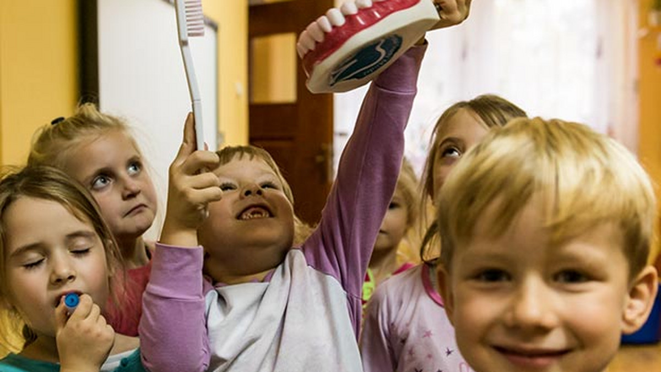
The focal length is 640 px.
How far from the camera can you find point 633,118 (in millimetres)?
3174

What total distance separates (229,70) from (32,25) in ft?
4.86

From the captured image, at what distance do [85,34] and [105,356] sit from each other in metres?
1.19

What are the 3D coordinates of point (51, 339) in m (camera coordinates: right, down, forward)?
(-0.34, 0.19, 0.78)

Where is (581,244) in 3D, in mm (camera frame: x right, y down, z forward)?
(204, 48, 517)

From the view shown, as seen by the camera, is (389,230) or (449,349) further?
(389,230)

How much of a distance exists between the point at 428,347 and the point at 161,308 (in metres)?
0.35

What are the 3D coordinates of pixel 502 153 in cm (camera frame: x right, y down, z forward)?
(15, -3, 56)

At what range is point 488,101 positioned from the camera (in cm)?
94

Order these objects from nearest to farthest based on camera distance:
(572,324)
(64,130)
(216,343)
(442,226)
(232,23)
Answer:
(572,324)
(442,226)
(216,343)
(64,130)
(232,23)

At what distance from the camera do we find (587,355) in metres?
0.52

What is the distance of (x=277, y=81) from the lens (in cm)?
365

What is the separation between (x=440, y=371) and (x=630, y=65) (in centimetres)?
284

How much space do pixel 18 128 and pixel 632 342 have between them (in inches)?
97.8

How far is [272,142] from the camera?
344cm

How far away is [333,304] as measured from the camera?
0.76 m

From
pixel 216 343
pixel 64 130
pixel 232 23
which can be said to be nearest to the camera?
pixel 216 343

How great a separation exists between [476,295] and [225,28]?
8.26 ft

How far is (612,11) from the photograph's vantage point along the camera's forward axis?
10.4 ft

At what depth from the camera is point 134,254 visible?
111 cm

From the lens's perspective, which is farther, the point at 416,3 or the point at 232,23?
the point at 232,23

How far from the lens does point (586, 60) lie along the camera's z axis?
127 inches

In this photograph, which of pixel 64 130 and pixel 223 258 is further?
pixel 64 130
